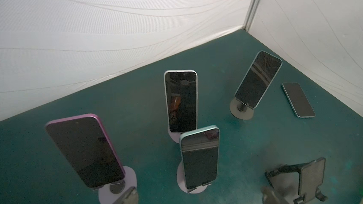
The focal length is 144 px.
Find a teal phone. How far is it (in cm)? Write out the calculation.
Position in the image: (200, 157)
Endpoints: (181, 160), (218, 157)
Span in the image = sqrt((218 - 181)^2 + (160 - 157)^2) = 37 px
Actual span ≈ 7.1 cm
Depth = focal length * actual span / span in the image = 144 * 7.1 / 37 = 27.6 cm
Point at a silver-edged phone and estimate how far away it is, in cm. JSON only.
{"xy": [180, 102], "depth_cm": 32.7}
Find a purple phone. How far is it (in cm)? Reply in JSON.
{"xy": [84, 150], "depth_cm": 23.6}
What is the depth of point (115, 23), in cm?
40.6
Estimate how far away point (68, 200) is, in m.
0.312
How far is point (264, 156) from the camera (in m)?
0.408
